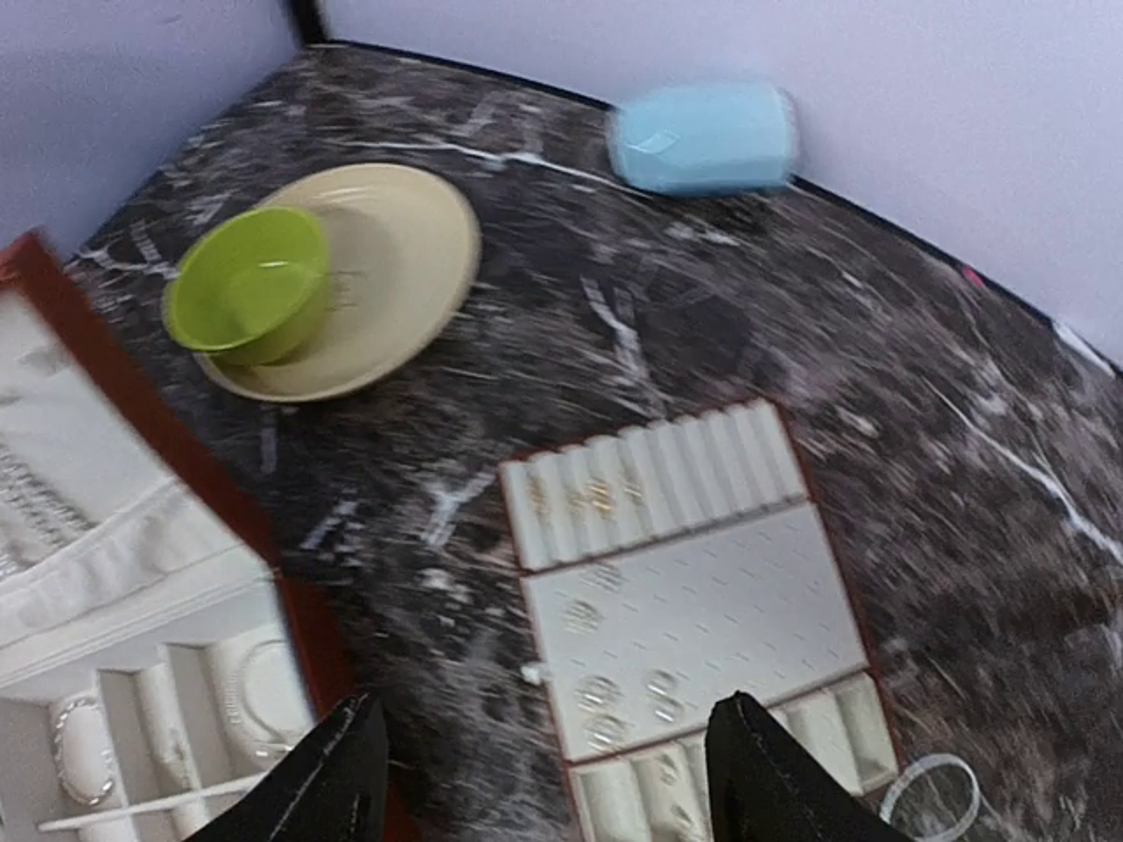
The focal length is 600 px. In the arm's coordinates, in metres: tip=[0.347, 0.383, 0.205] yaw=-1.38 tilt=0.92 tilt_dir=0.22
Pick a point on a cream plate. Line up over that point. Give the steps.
Cream plate: at (404, 228)
Where the gripper would land: (564, 715)
Offset right in the image: about -0.107 m
Offset up in the image: about 0.304 m
Image right, in the arm's axes = (cos(yaw), sin(yaw)) = (cos(-1.38), sin(-1.38)) = (0.190, -0.982)
Image up, in the arm's axes = (-sin(yaw), cos(yaw)) = (0.982, 0.190)
Move = offset right * image right + offset up * image up = -0.107 * (0.190, -0.982) + 0.304 * (0.982, 0.190) = (0.278, 0.163) m
Goal = tip + move = (0.347, 0.383) + (0.278, 0.163) = (0.625, 0.546) m
Length of the move = sqrt(0.278^2 + 0.163^2) = 0.322 m
Lined up before moving (within 0.02 m)? 0.322 >= 0.02, so no
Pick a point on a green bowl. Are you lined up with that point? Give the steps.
Green bowl: at (248, 299)
Where the gripper would land: (564, 715)
Offset right in the image: about -0.212 m
Offset up in the image: about 0.248 m
Image right, in the arm's axes = (cos(yaw), sin(yaw)) = (cos(-1.38), sin(-1.38)) = (0.190, -0.982)
Image up, in the arm's axes = (-sin(yaw), cos(yaw)) = (0.982, 0.190)
Move = offset right * image right + offset up * image up = -0.212 * (0.190, -0.982) + 0.248 * (0.982, 0.190) = (0.203, 0.255) m
Goal = tip + move = (0.347, 0.383) + (0.203, 0.255) = (0.550, 0.638) m
Length of the move = sqrt(0.203^2 + 0.255^2) = 0.326 m
Lined up (within 0.02 m)? 0.326 >= 0.02, so no
